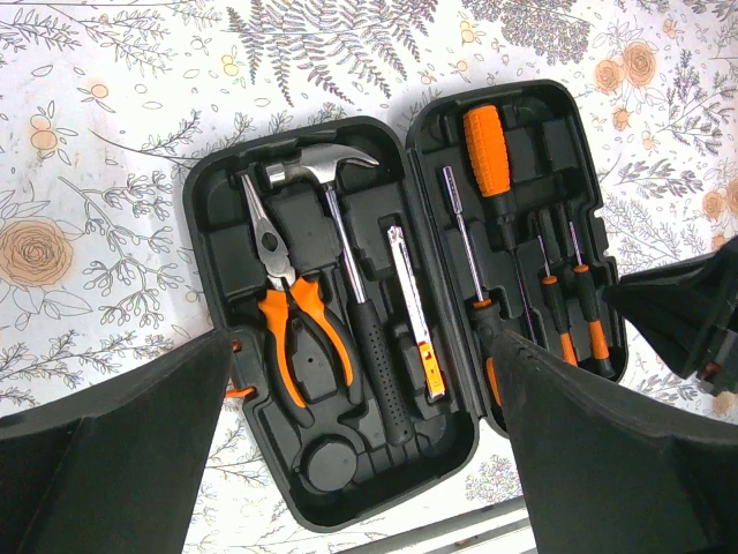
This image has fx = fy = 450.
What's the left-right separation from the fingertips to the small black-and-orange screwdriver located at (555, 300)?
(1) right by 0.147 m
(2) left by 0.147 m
1
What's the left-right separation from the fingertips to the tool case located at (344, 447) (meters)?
left by 0.015 m
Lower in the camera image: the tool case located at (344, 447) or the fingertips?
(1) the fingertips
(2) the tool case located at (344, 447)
2
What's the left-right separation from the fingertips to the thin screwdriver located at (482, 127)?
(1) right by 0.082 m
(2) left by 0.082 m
1
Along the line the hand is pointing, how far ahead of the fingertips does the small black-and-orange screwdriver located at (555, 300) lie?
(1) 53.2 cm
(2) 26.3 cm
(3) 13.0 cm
3
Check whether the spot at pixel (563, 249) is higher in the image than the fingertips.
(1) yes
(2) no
1
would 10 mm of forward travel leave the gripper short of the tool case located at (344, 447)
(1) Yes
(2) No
1
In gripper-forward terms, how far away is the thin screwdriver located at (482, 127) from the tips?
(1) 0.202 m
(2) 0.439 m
1
